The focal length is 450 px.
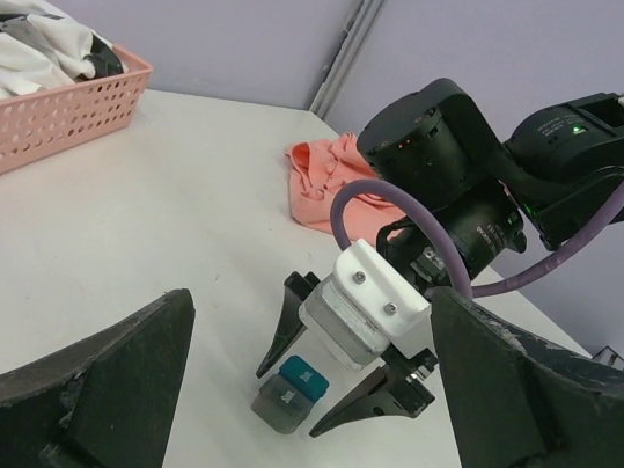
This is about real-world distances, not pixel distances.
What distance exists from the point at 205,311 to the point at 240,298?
4.2cm

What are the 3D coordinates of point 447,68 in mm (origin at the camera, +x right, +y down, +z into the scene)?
(252, -307, 836)

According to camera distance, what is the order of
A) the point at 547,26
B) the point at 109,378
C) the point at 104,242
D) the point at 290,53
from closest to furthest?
the point at 109,378 < the point at 104,242 < the point at 547,26 < the point at 290,53

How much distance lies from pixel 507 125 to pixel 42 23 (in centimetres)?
69.3

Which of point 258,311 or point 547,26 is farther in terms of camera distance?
point 547,26

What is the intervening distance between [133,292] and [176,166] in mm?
230

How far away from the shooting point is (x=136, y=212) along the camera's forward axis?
1.515 ft

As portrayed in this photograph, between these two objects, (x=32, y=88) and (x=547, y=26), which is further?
(x=547, y=26)

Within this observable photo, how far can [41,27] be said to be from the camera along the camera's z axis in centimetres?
45.8

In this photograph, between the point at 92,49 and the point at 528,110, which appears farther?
the point at 528,110

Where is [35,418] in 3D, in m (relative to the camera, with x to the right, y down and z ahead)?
(-0.040, 0.027, 0.064)

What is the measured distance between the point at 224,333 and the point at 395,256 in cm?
18.2

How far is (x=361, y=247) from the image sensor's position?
0.212 m

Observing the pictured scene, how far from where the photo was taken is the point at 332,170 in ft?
2.325

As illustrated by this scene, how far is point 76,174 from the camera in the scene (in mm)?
467

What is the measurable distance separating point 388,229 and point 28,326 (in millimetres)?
259

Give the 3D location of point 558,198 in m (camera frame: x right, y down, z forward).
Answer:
(0.135, -0.019, 0.244)

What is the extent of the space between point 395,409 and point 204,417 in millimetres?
142

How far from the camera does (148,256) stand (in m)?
0.422

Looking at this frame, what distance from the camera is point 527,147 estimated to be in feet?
0.892

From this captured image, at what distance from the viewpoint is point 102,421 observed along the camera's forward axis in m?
0.084

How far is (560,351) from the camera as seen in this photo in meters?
0.091

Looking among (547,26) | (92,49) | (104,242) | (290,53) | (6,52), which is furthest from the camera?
(290,53)
